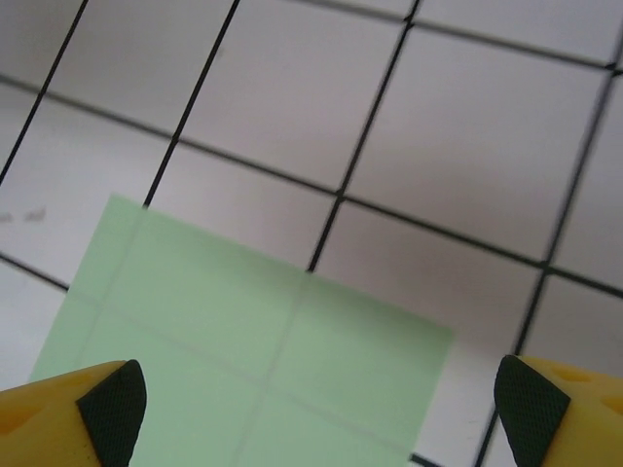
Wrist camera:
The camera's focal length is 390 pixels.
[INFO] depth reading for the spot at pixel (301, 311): 188 mm
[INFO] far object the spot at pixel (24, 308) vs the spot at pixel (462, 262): the spot at pixel (24, 308)
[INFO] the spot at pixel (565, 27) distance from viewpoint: 186 mm
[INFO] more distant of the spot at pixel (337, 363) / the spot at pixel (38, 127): the spot at pixel (38, 127)
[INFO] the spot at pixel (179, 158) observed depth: 212 mm
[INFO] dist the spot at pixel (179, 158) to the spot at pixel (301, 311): 108 mm
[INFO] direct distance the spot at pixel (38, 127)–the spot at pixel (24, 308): 109 mm
